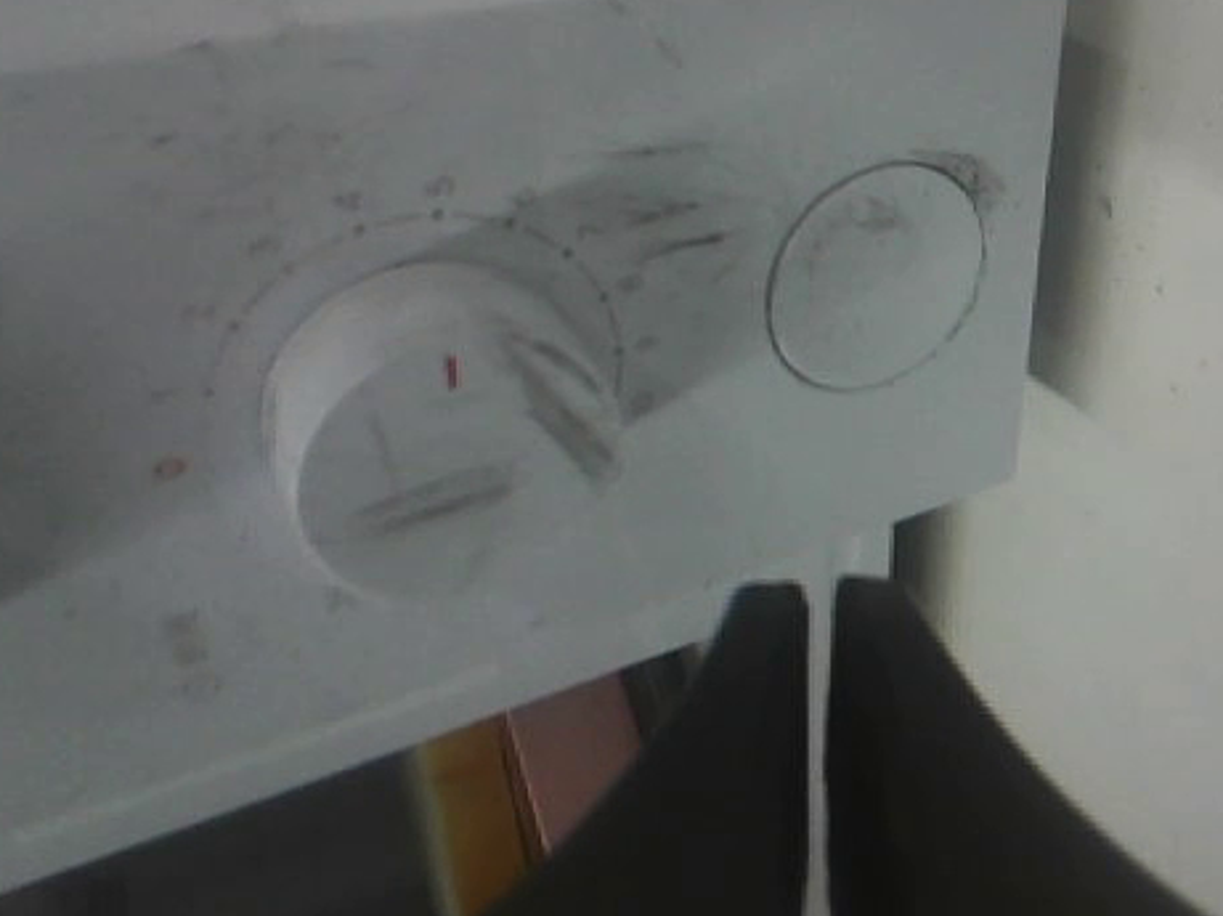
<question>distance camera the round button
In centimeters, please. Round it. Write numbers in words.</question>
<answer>Eighteen centimetres</answer>
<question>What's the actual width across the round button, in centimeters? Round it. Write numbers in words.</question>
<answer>Three centimetres</answer>
